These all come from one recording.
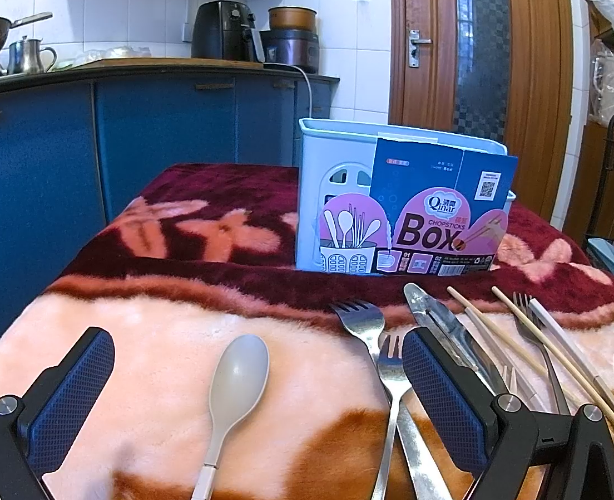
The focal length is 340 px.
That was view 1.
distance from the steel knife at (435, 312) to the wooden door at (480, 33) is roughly 152 cm
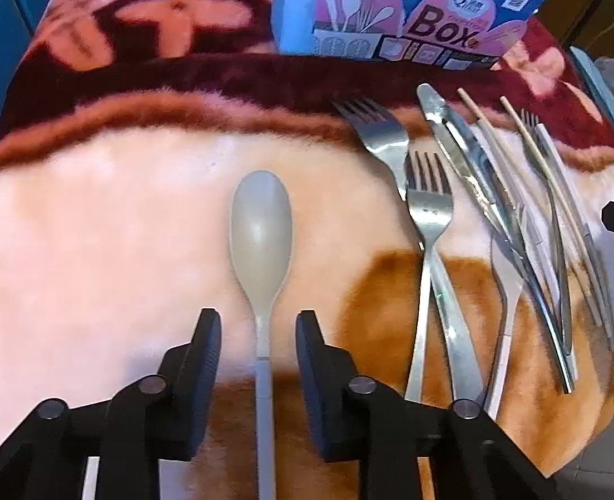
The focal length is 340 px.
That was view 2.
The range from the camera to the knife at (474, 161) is 18 cm.
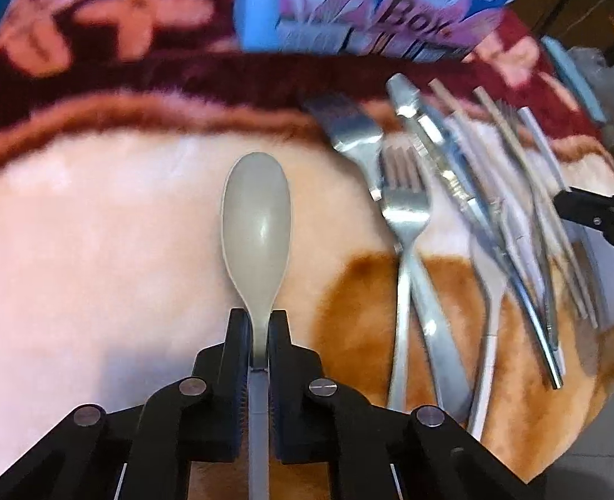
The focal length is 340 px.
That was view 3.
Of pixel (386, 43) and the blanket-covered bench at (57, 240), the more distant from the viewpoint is pixel (386, 43).
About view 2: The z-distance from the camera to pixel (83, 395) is 12 cm.
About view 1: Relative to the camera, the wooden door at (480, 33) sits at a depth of 115 cm.
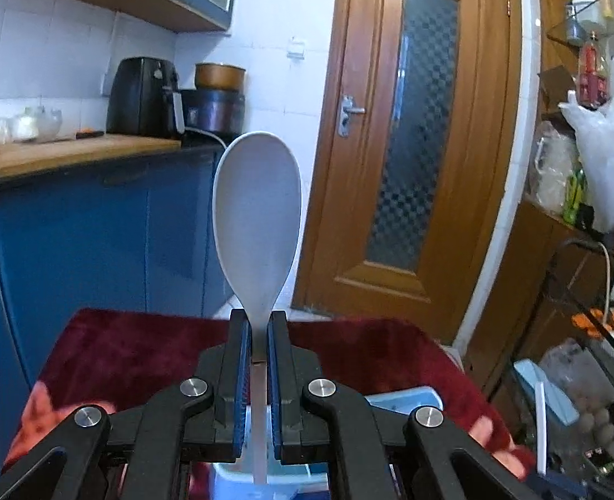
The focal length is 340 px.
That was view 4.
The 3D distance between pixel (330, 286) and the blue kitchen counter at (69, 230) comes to 125 cm.
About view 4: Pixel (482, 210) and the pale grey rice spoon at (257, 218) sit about 153 cm from each other.
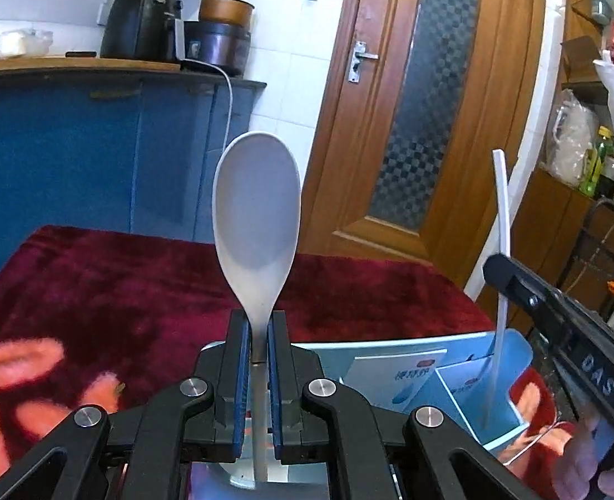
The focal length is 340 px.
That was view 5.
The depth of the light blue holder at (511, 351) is 19 cm.
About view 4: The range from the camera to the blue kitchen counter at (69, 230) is 59 cm.
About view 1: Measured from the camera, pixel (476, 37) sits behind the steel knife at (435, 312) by 95 cm.
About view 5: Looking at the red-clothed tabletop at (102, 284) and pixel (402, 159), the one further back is pixel (402, 159).
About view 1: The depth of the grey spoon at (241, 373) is 16 cm.
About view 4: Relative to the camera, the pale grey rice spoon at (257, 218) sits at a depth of 11 cm.
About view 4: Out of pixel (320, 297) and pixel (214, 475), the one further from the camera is pixel (320, 297).
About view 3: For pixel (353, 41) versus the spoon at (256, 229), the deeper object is pixel (353, 41).
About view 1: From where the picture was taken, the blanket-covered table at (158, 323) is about 20 cm away.
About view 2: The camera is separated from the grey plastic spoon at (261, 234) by 14 cm.
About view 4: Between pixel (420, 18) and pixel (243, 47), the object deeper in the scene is pixel (243, 47).
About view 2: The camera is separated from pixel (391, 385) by 14 cm.
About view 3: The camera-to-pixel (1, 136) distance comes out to 13 cm.
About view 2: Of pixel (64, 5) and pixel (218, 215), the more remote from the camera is pixel (64, 5).
